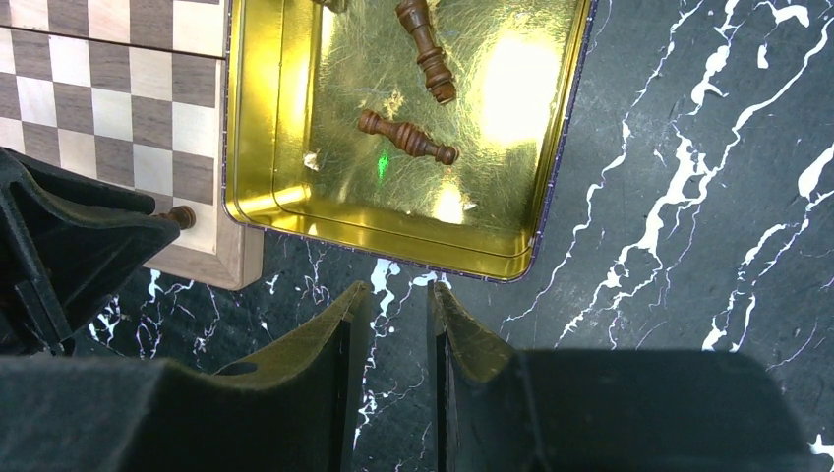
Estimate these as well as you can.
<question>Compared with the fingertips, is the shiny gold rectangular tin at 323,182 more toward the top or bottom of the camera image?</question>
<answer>top</answer>
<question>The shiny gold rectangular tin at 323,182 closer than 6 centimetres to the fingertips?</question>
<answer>no</answer>
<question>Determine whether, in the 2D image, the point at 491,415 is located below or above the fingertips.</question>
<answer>below</answer>
